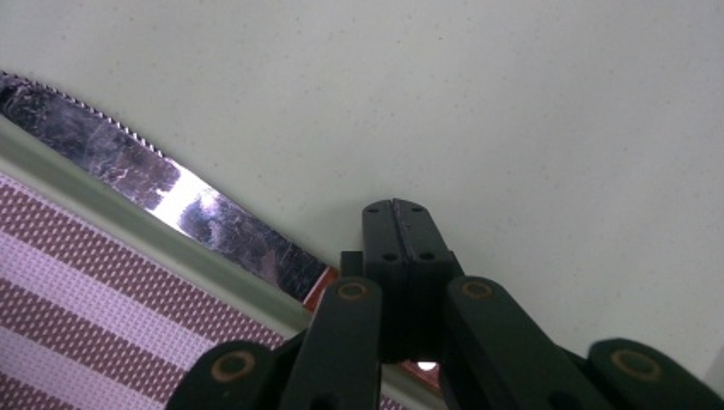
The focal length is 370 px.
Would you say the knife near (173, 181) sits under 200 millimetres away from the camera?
yes
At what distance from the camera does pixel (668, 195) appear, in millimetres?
131
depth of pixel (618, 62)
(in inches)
5.0
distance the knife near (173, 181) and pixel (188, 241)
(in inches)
0.7
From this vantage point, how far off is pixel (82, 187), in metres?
0.100
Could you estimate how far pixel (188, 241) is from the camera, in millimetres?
107
